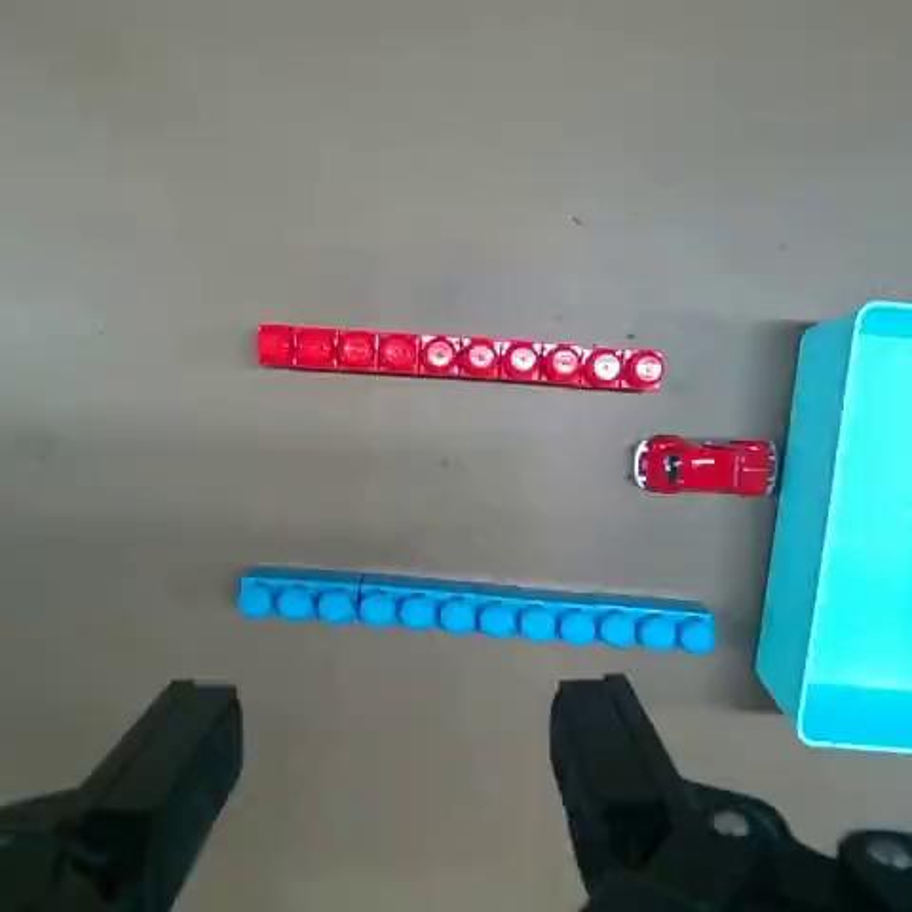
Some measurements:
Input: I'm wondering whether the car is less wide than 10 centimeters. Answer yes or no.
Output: Yes
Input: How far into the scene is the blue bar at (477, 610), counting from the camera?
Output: About 56 centimeters
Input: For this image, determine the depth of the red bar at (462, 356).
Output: About 55 centimeters
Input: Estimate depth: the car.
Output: About 59 centimeters
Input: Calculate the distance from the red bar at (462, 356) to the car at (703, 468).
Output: About 22 centimeters
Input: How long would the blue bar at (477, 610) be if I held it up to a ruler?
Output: About 37 centimeters
